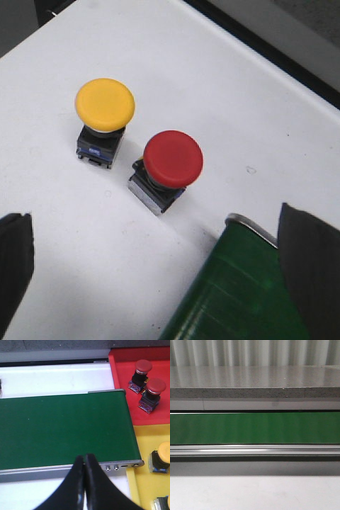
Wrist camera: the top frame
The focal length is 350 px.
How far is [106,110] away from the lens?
221 millimetres

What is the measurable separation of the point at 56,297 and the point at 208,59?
0.252 meters

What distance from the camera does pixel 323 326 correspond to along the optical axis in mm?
90

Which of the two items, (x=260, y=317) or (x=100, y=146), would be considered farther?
(x=100, y=146)

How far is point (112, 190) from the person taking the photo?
0.279 meters

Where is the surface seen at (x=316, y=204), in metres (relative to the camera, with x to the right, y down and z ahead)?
(0.128, 0.030, 0.314)

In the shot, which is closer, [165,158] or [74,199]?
[165,158]

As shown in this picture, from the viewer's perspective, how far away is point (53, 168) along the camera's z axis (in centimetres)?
27.4

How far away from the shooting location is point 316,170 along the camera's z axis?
326mm

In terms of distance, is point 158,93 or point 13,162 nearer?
point 13,162

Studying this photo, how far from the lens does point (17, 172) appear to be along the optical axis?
0.874 ft

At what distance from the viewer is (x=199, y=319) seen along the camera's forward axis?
0.642 feet

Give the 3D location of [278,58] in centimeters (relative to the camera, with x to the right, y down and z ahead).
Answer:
(11.2, -11.6, 36.3)

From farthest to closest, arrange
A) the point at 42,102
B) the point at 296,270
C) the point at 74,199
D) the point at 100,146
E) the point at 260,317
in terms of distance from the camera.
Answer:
the point at 42,102 > the point at 74,199 > the point at 100,146 > the point at 260,317 > the point at 296,270

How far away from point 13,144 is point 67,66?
8.7 cm

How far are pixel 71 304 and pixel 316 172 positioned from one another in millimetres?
237

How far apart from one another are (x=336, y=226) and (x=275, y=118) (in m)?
0.109

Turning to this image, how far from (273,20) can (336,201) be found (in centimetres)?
17.8

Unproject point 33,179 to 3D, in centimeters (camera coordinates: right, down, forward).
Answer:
(-10.6, 0.7, 26.7)

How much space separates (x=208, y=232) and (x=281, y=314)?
0.089m

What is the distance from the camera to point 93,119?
217 mm

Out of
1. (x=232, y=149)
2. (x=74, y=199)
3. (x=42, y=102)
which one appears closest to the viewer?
(x=74, y=199)

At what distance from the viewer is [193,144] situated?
0.226 m
